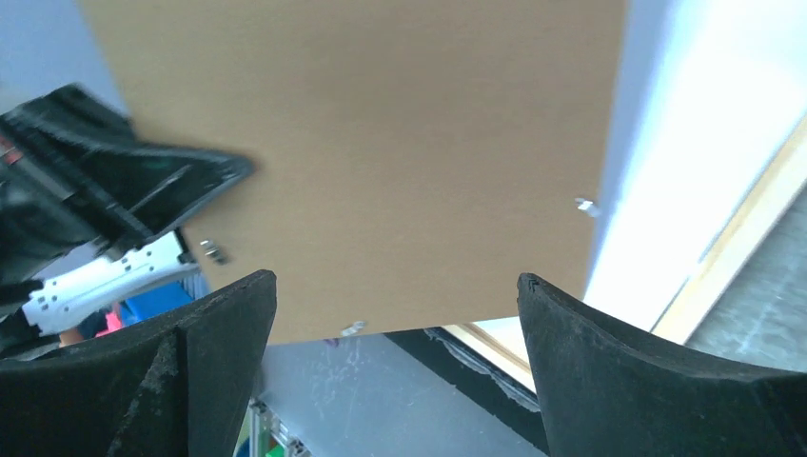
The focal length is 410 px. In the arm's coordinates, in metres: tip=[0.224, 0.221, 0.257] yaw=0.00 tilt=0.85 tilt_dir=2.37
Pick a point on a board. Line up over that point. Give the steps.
Board: pixel (413, 111)
Spot straight below the gripper: (584, 183)
Gap right in the picture ≈ -0.081 m
Gap up in the picture ≈ 0.051 m
Picture right, in the arm's axes = (cos(yaw), sin(yaw)) = (cos(0.00), sin(0.00)) = (1.000, 0.000)
Picture up, in the arm's axes = (-sin(yaw), cos(yaw)) = (0.000, 1.000)
Move = gap right × picture right + gap up × picture up = -0.081 × (1.000, 0.000) + 0.051 × (0.000, 1.000) = (-0.081, 0.051) m
Target = tip + move = (0.224, 0.221) + (-0.081, 0.051) = (0.143, 0.272) m
Length of the move = √((-0.081)² + 0.051²) = 0.096 m
Lined up before moving (within 0.02 m)? 0.096 ≥ 0.02, so no
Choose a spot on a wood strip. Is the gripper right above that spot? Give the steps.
Wood strip: pixel (782, 178)
Spot straight below the gripper: (584, 183)
Gap right in the picture ≈ 0.109 m
Gap up in the picture ≈ 0.011 m
Picture right, in the arm's axes = (cos(yaw), sin(yaw)) = (cos(0.00), sin(0.00)) = (1.000, 0.000)
Picture up, in the arm's axes = (-sin(yaw), cos(yaw)) = (0.000, 1.000)
Move = gap right × picture right + gap up × picture up = 0.109 × (1.000, 0.000) + 0.011 × (0.000, 1.000) = (0.109, 0.011) m
Target = tip + move = (0.224, 0.221) + (0.109, 0.011) = (0.333, 0.232) m
Length of the move = √(0.109² + 0.011²) = 0.110 m
Lined up (within 0.02 m)? 0.110 ≥ 0.02, so no
